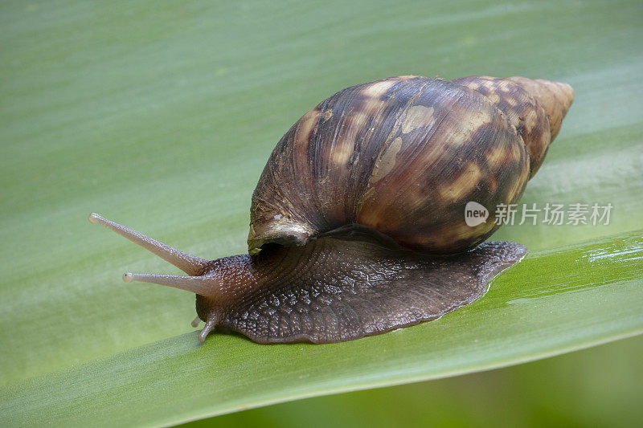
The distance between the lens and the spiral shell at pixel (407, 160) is 16.4 cm.
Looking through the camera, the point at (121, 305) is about 17.8 cm away.
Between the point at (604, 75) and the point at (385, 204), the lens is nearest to the point at (385, 204).
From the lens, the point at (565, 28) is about 22.7 cm away.
